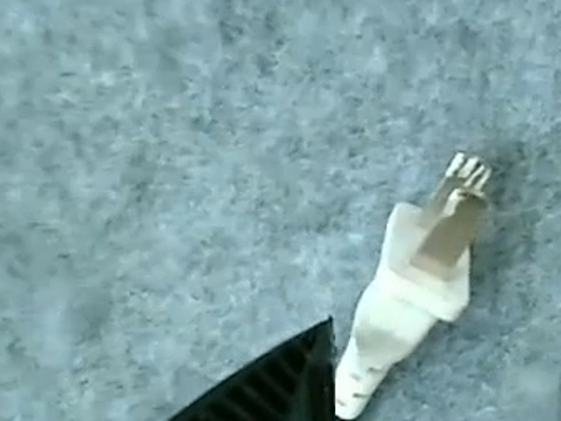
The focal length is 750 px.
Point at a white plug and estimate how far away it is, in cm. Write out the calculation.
Pixel: (420, 285)
Endpoints: (375, 276), (462, 308)
Span in pixels = sqrt((462 - 375)**2 + (308 - 276)**2) = 93 px
Actual span ~ 1.4 cm
Depth = focal length * actual span / span in pixels = 750 * 1.4 / 93 = 11.3 cm
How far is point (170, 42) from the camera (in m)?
0.11
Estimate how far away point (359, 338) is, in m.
0.12
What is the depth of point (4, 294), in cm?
12.9
